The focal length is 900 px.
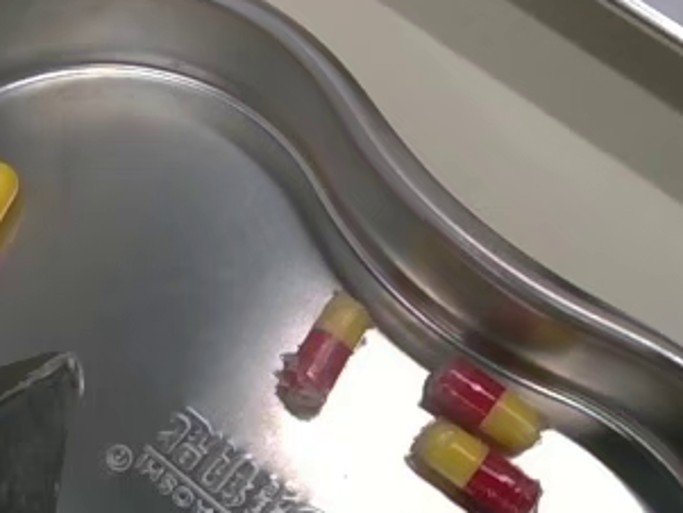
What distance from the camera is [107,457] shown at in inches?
5.29

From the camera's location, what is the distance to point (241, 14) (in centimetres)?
13.8

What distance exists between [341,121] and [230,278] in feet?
0.104

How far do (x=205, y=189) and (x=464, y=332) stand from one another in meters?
0.048

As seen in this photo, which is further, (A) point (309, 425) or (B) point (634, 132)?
(B) point (634, 132)

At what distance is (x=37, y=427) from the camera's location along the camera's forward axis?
87 millimetres

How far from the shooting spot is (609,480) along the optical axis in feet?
0.437

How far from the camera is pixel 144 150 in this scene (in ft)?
0.490

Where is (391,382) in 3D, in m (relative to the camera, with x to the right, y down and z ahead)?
(0.008, 0.020, 0.139)

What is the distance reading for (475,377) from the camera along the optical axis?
0.434 feet

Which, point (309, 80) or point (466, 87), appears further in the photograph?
point (466, 87)

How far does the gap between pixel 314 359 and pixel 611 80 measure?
0.252ft

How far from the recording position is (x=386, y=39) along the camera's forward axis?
6.57 inches

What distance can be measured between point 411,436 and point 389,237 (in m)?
0.030

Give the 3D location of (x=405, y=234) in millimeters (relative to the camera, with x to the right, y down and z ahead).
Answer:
(9, -3, 132)

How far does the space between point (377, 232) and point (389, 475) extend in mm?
37

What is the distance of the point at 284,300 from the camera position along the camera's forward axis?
14.2cm

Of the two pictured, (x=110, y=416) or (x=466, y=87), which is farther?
(x=466, y=87)

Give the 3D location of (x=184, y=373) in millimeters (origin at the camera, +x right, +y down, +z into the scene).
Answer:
(-24, 18, 140)

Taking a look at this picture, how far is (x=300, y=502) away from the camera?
0.133 meters

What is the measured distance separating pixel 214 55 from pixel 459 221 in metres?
0.050
